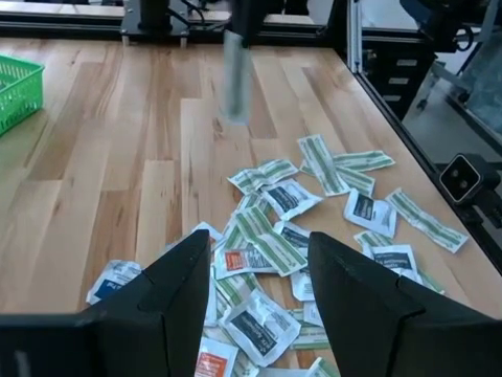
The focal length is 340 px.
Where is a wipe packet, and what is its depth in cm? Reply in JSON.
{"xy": [258, 324], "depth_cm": 27.7}
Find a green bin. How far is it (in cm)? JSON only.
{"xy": [9, 73], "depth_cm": 45.3}
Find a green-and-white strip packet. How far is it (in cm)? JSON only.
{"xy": [447, 237], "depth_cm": 36.3}
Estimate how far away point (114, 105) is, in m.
0.488
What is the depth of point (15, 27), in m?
0.609
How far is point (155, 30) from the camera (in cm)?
63.3
